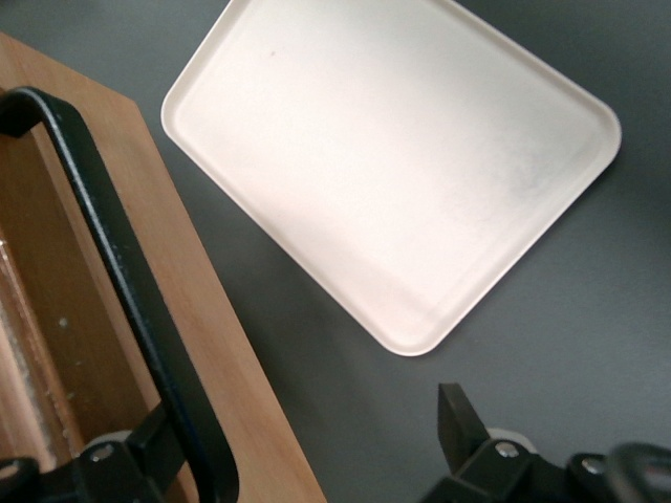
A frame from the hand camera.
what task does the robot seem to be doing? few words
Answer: possibly opening or closing a wooden drawer
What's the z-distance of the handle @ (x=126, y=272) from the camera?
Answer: 11.8 cm.
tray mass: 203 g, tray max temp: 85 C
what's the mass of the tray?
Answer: The tray's mass is 203 g.
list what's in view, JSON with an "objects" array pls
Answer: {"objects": ["white tray", "wooden drawer or box", "black handle", "black gripper fingers", "grey surface"]}
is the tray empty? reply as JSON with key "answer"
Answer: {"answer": "yes"}
